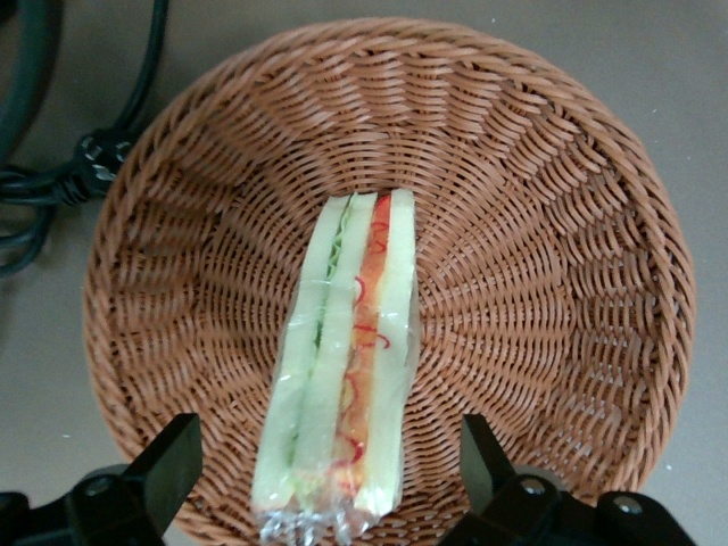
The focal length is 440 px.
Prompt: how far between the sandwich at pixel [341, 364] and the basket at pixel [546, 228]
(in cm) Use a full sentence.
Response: The sandwich at pixel [341, 364] and the basket at pixel [546, 228] sit about 14.4 cm from each other.

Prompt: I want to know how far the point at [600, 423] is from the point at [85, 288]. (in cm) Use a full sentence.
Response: The point at [600, 423] and the point at [85, 288] sit about 26.9 cm from each other.

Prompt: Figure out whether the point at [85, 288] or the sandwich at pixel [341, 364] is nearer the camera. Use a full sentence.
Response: Of the point at [85, 288] and the sandwich at pixel [341, 364], the one nearer the lens is the sandwich at pixel [341, 364].

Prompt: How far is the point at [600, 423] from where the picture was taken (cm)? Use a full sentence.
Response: In camera coordinates, the point at [600, 423] has a depth of 22.7 cm.

